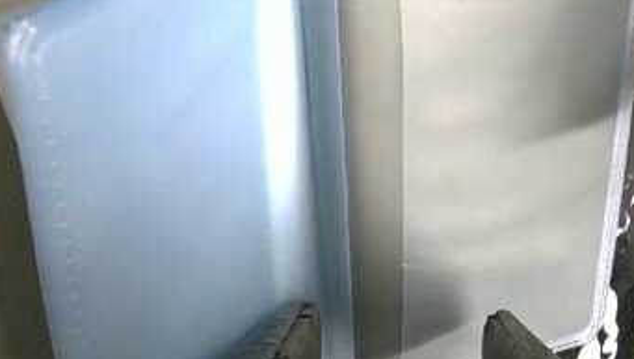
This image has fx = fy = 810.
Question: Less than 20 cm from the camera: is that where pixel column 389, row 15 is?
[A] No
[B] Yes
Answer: [B]

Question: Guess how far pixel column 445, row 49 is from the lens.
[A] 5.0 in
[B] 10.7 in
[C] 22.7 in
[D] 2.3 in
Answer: [A]

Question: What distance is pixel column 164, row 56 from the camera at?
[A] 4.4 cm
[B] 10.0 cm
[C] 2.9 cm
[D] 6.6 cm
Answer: [B]

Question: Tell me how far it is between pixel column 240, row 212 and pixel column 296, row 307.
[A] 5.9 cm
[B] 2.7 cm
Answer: [B]

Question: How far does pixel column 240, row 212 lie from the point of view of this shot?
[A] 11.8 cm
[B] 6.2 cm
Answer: [A]

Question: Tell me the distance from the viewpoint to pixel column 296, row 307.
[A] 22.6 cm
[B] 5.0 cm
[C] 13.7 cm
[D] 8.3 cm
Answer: [C]

